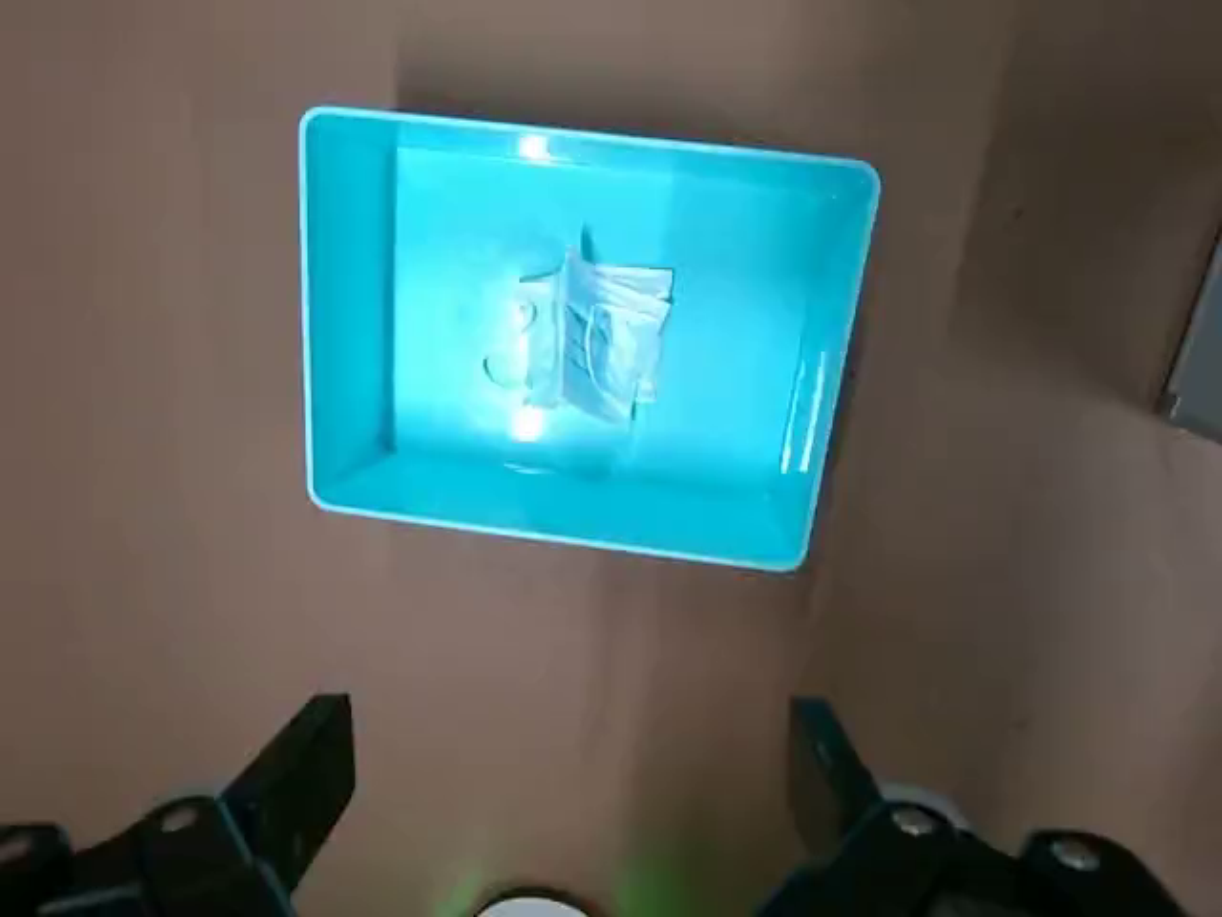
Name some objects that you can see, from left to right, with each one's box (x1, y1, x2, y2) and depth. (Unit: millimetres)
- blue plastic tray: [300, 109, 880, 569], 510 mm
- crumpled face mask: [519, 248, 672, 422], 515 mm

